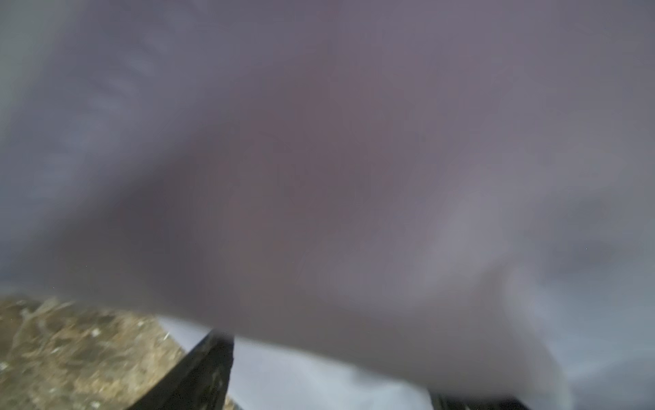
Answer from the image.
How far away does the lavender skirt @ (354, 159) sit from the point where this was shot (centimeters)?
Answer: 9.7 cm.
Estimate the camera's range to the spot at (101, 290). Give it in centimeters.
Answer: 12.2 cm.
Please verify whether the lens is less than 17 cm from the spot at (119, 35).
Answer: Yes.
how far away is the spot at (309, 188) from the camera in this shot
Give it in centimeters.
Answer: 10.1 cm.
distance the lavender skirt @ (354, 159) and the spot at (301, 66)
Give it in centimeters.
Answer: 4.0 cm.
